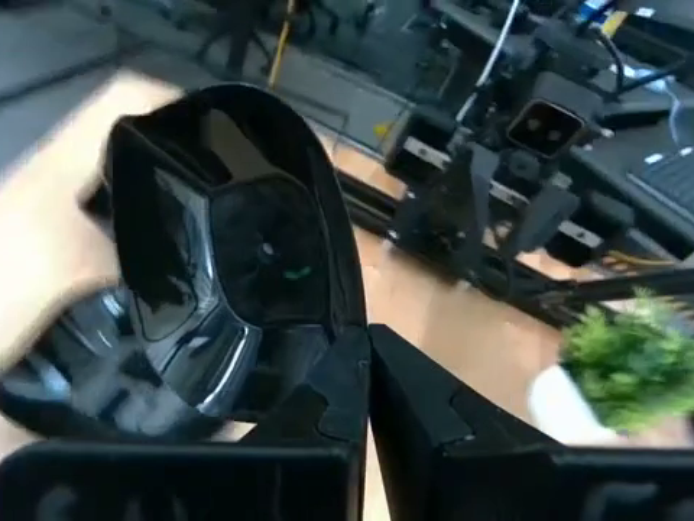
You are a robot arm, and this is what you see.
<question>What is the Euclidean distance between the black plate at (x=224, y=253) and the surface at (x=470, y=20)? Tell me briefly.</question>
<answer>Roughly 126 cm in a straight line.</answer>
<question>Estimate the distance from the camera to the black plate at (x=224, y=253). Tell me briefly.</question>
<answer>About 15 cm from the camera.</answer>
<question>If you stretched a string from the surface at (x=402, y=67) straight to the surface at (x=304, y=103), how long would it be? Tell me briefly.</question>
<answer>About 104 cm, straight-line.</answer>
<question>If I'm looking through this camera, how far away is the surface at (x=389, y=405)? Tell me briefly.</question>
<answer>I'd estimate 7 cm.</answer>
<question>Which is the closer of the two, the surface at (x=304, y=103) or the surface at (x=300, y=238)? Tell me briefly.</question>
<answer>The surface at (x=300, y=238) is the nearer one.</answer>
